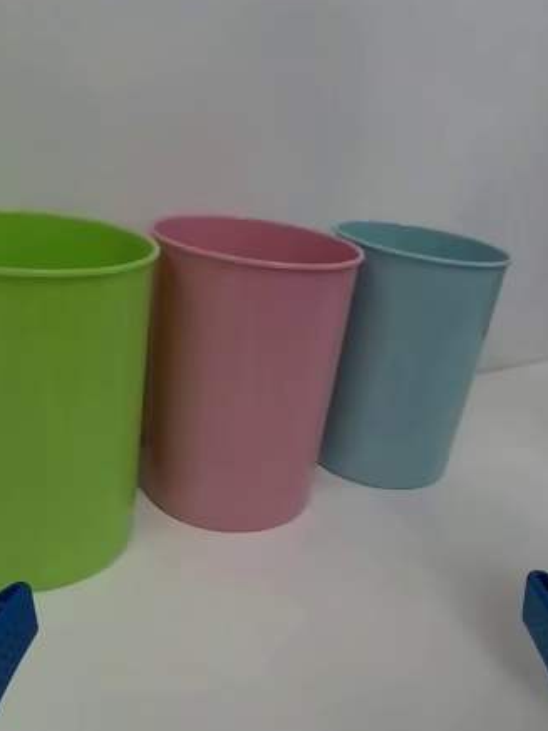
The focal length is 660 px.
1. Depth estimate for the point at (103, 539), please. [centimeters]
about 45.1 centimeters
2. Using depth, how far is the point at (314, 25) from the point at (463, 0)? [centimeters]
about 19.3 centimeters
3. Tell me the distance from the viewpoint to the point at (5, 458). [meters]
about 0.397 meters
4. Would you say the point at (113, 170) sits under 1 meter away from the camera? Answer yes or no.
yes
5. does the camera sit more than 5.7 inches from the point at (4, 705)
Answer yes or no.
yes
